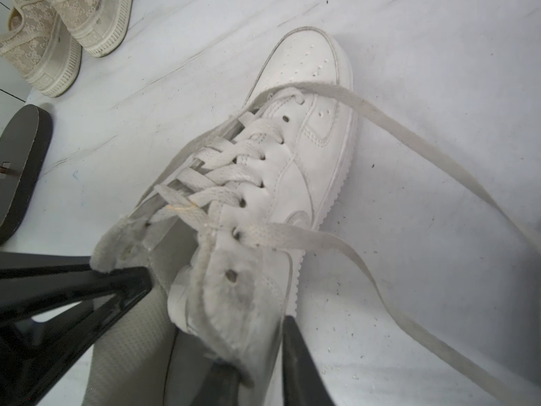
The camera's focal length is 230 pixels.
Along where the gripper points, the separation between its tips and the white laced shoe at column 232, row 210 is 0.02 m.
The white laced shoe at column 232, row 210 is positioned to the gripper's left.
